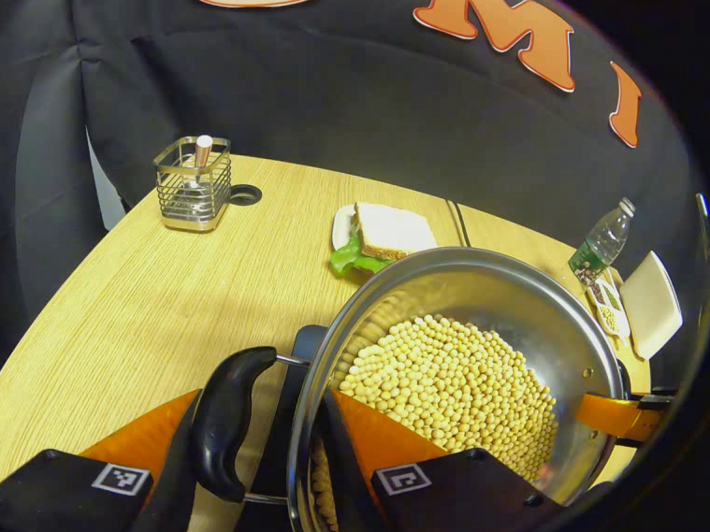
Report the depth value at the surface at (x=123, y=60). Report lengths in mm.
Roughly 292 millimetres from the viewpoint.

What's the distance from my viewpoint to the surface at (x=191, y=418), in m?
Roughly 0.098 metres.

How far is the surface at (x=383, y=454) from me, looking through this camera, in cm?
Roughly 8.6 centimetres from the viewpoint.

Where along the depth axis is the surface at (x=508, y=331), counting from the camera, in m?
It's 0.249 metres away.

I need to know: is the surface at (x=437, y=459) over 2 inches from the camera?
yep

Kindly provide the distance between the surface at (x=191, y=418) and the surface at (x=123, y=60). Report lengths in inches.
That's roughly 25.5 inches.

